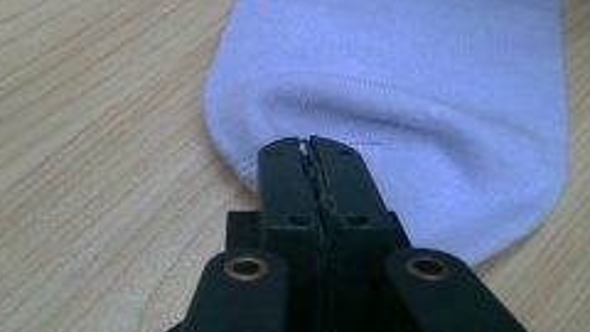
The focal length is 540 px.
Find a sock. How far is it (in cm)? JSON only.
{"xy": [392, 47], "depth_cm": 11.5}
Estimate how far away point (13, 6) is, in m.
0.14
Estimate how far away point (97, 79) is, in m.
0.13
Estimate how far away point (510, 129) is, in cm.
10.4
